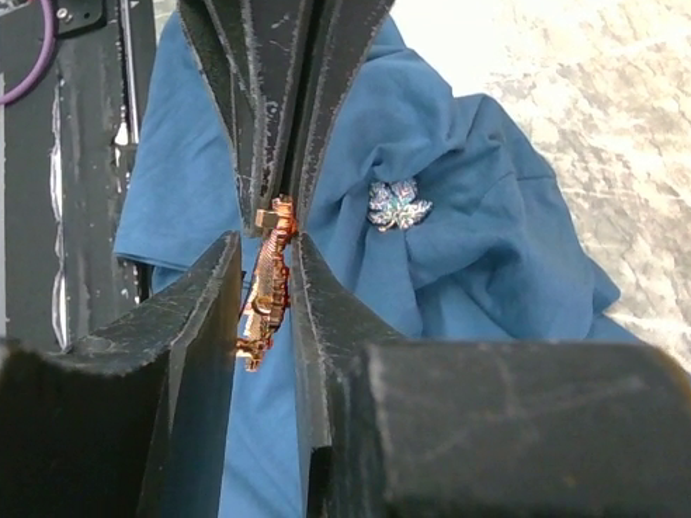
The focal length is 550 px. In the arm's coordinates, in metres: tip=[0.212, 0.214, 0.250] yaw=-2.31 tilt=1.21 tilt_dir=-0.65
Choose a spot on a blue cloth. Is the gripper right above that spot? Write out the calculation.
Blue cloth: at (493, 268)
Going straight down, the gripper lands at: (264, 246)
Error right in the picture ~ 0.080 m
Error up in the picture ~ 0.023 m (measured in the arm's xy plane; from this camera angle, the point appears below the landing spot)
Picture right, in the arm's axes = (cos(yaw), sin(yaw)) = (cos(-2.31), sin(-2.31)) = (-0.674, -0.739)
Picture up, in the arm's axes = (-sin(yaw), cos(yaw)) = (0.739, -0.674)
Move = error right * picture right + error up * picture up = 0.080 * (-0.674, -0.739) + 0.023 * (0.739, -0.674) = (-0.037, -0.075) m
Goal = tip + move = (0.212, 0.214) + (-0.037, -0.075) = (0.175, 0.139) m
Distance to move = sqrt((-0.037)**2 + (-0.075)**2) = 0.084 m
Lined up (within 0.02 m)? 0.084 >= 0.02, so no
